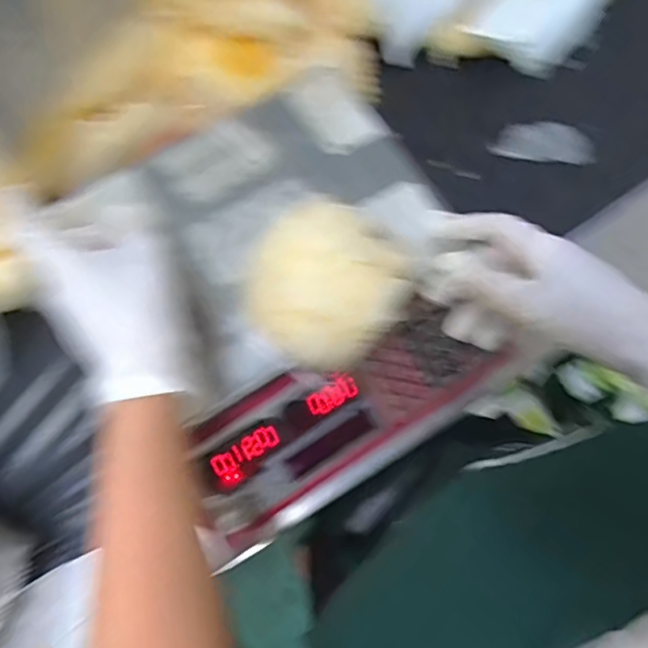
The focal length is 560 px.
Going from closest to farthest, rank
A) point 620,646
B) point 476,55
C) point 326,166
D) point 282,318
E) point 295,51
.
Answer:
1. point 620,646
2. point 282,318
3. point 326,166
4. point 295,51
5. point 476,55

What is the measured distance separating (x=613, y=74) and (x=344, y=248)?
600 millimetres

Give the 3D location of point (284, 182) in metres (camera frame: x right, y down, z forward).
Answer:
(-0.033, -0.119, 0.472)

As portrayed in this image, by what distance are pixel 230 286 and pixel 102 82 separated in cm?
22.1

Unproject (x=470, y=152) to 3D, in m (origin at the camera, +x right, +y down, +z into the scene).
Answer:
(0.156, -0.183, 0.600)

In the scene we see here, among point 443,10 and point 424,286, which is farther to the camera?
point 443,10

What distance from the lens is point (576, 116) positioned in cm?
83.9

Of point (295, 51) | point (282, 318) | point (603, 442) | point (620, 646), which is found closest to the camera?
point (620, 646)

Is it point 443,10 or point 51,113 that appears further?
point 443,10

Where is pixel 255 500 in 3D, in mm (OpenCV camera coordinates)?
(-55, 141, 451)

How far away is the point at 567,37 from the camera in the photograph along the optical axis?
613 mm

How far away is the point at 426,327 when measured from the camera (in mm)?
476

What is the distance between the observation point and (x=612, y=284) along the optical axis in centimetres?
33.9

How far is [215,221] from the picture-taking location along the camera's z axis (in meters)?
0.46

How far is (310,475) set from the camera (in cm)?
46.5

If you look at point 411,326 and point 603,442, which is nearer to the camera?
point 603,442

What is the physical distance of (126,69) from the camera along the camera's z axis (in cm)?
49.1

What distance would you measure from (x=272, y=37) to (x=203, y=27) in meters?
0.07

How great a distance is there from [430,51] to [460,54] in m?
0.03

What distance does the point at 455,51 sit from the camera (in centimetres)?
61.2

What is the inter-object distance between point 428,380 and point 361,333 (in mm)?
126

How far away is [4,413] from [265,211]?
321 mm

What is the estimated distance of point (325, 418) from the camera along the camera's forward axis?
465 mm
